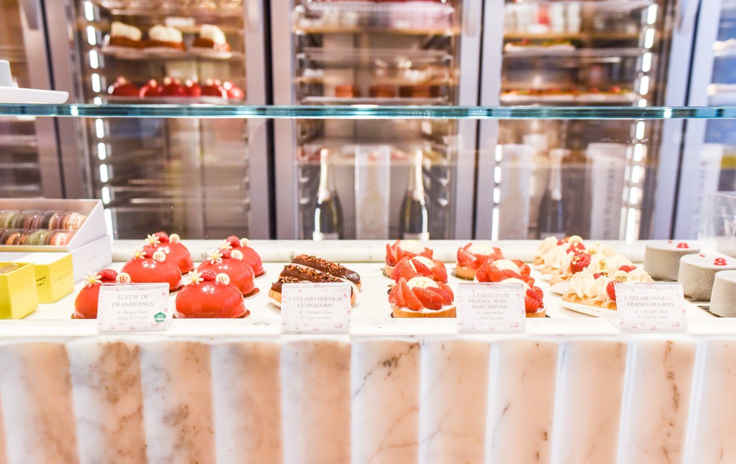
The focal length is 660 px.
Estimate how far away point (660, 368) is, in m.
0.68
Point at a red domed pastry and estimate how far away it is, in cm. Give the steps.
Pixel: (210, 297)
Endpoints: (177, 295), (244, 302)
Size in pixels = √((244 - 177)² + (302 - 295)²) = 67 px
True size ≈ 7.5 cm
Distance = focal length · true size / size in pixels = 660 · 7.5 / 67 = 73.9 cm
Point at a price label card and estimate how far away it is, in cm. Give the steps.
Pixel: (133, 307)
Endpoints: (97, 308), (168, 305)
Size in pixels = √((168 - 97)² + (308 - 305)²) = 71 px
True size ≈ 7.2 cm
Distance = focal length · true size / size in pixels = 660 · 7.2 / 71 = 66.9 cm
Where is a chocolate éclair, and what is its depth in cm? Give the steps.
Pixel: (302, 277)
Endpoints: (274, 282), (352, 287)
Size in pixels = √((352 - 274)² + (287 - 282)²) = 78 px
True size ≈ 9.4 cm
Distance = focal length · true size / size in pixels = 660 · 9.4 / 78 = 79.5 cm
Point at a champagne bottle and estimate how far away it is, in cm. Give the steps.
Pixel: (327, 204)
Endpoints: (324, 148), (328, 239)
Size in pixels = √((328 - 324)² + (239 - 148)²) = 91 px
True size ≈ 25.6 cm
Distance = focal length · true size / size in pixels = 660 · 25.6 / 91 = 185.7 cm
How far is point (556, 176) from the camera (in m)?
1.92
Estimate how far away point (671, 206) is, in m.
1.72
